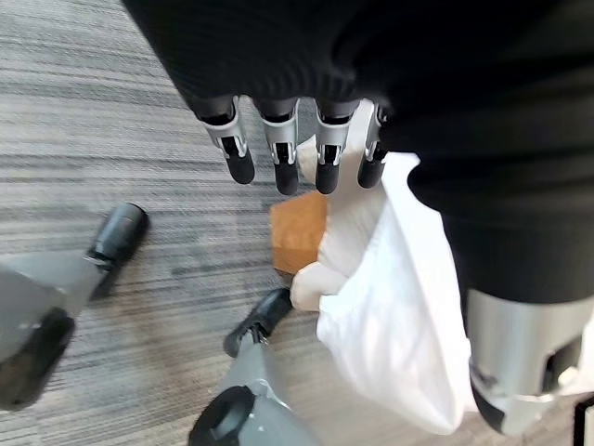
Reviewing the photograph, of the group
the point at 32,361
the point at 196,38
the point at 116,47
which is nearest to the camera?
the point at 196,38

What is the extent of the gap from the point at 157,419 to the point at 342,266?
1.680 ft

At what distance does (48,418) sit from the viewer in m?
0.51

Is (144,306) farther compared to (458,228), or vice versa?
(144,306)

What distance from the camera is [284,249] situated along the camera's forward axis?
0.53 meters

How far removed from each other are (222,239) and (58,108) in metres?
0.34

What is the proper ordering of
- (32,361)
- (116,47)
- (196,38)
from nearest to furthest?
(196,38)
(32,361)
(116,47)

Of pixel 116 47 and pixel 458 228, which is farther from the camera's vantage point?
pixel 116 47

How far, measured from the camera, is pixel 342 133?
153mm

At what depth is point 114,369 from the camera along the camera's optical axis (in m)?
0.54

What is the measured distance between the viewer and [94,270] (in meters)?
0.42

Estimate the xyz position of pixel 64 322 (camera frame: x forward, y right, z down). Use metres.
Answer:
(0.275, -0.226, 0.079)

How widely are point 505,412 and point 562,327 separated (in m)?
0.03

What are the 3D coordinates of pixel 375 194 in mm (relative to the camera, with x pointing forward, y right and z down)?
(266, 66, -41)

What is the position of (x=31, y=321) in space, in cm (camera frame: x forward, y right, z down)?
(23.7, -22.3, 6.8)

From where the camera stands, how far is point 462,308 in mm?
75

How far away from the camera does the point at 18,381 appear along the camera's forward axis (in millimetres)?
227

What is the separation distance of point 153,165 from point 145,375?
15.44 inches

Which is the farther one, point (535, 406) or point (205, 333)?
point (205, 333)

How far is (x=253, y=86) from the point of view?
0.07 metres

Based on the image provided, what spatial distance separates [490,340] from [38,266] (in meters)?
0.43

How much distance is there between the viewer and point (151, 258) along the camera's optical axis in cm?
54.0

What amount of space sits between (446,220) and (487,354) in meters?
0.04
